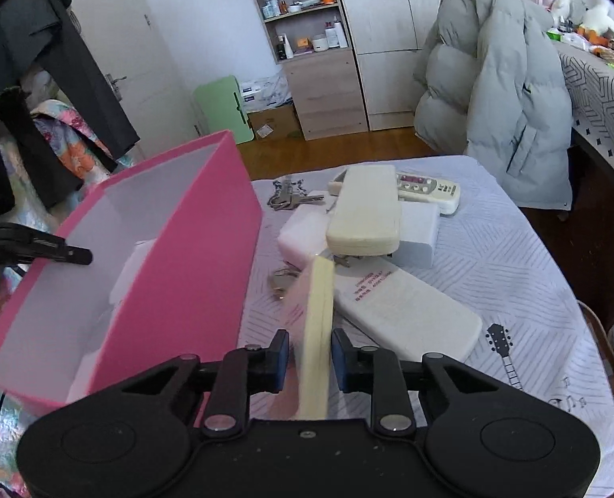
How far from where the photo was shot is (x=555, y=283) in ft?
0.582

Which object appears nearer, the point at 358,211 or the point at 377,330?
the point at 377,330

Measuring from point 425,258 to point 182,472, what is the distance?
0.707ft

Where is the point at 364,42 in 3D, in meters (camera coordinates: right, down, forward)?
(0.342, -1.264, 1.465)

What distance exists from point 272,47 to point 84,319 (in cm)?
194.9

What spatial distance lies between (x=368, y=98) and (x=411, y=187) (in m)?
1.754

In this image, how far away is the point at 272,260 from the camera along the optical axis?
0.922ft

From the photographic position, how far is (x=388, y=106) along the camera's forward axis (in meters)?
1.763

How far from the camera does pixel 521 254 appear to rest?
8.21 inches

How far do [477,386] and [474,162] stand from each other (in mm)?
356

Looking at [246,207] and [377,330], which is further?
[246,207]

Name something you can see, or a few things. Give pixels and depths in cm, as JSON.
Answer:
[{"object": "cream case", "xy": [366, 211], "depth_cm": 21.6}, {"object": "white remote", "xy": [408, 317], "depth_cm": 17.7}, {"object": "cream remote control", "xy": [318, 337], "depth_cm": 12.6}, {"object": "patterned tablecloth", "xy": [511, 281], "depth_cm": 19.2}, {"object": "storage box", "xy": [184, 249], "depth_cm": 17.5}]

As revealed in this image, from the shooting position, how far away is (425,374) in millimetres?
81

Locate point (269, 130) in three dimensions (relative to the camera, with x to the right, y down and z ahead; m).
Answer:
(-0.284, -0.907, 2.131)

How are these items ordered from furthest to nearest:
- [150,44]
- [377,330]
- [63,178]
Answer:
[150,44], [63,178], [377,330]

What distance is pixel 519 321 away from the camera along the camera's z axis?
167mm

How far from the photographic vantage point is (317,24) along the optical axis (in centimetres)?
155.1

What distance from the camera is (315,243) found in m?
0.239
